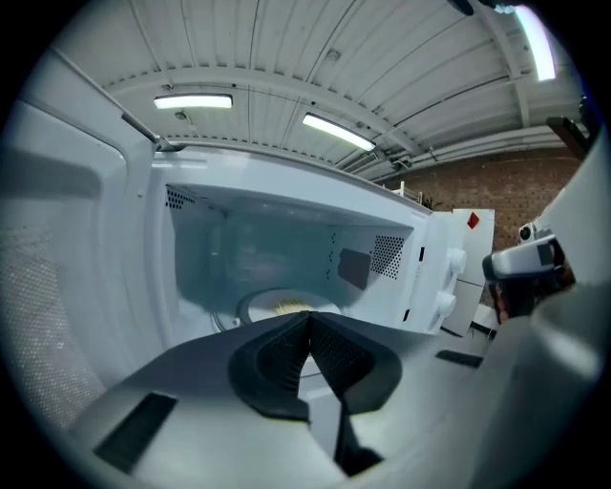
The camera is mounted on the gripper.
- the depth at the spot at pixel <389, 275>? (Unit: metres)
- Approximately 0.212 meters.
- the depth at the spot at pixel <201, 315>? (Unit: metres)
- Approximately 0.176 meters.
- the depth at the spot at pixel <291, 111>? (Unit: metres)
- Approximately 1.870 meters.
